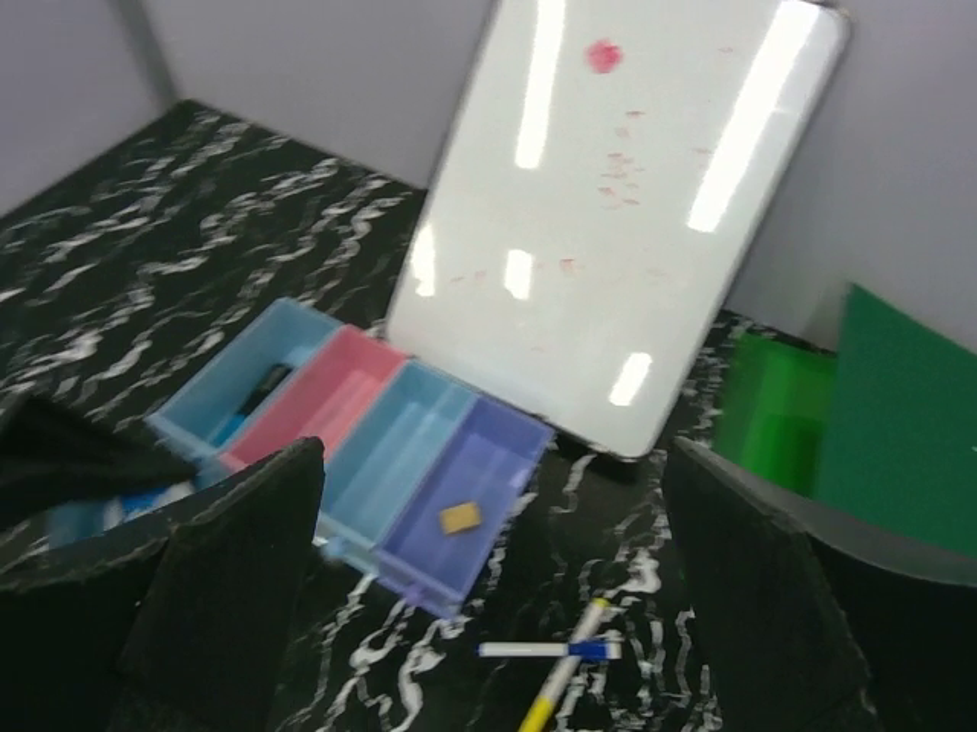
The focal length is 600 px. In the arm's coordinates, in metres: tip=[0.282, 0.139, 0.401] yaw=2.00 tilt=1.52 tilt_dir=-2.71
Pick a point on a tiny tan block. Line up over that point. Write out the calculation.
Tiny tan block: pixel (461, 517)
Spot straight below the gripper: (462, 703)
Gap right in the image ≈ -0.005 m
Gap up in the image ≈ 0.143 m
Image right, in the arm's axes = (cos(yaw), sin(yaw)) = (cos(2.00), sin(2.00)) = (-0.416, 0.909)
Image up, in the arm's axes = (-sin(yaw), cos(yaw)) = (-0.909, -0.416)
Move = gap right × image right + gap up × image up = -0.005 × (-0.416, 0.909) + 0.143 × (-0.909, -0.416) = (-0.128, -0.064) m
New position = tip + move = (0.282, 0.139) + (-0.128, -0.064) = (0.154, 0.075) m
Distance to move = √((-0.128)² + (-0.064)²) = 0.143 m
Lined up to begin with (within 0.02 m)? 0.143 ≥ 0.02, so no
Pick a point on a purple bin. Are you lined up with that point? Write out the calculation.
Purple bin: pixel (477, 465)
Spot straight below the gripper: (462, 703)
Gap right in the image ≈ 0.007 m
Gap up in the image ≈ 0.201 m
Image right, in the arm's axes = (cos(yaw), sin(yaw)) = (cos(2.00), sin(2.00)) = (-0.416, 0.909)
Image up, in the arm's axes = (-sin(yaw), cos(yaw)) = (-0.909, -0.416)
Move = gap right × image right + gap up × image up = 0.007 × (-0.416, 0.909) + 0.201 × (-0.909, -0.416) = (-0.186, -0.077) m
New position = tip + move = (0.282, 0.139) + (-0.186, -0.077) = (0.096, 0.062) m
Distance to move = √((-0.186)² + (-0.077)²) = 0.201 m
Lined up (within 0.02 m)? 0.201 ≥ 0.02, so no
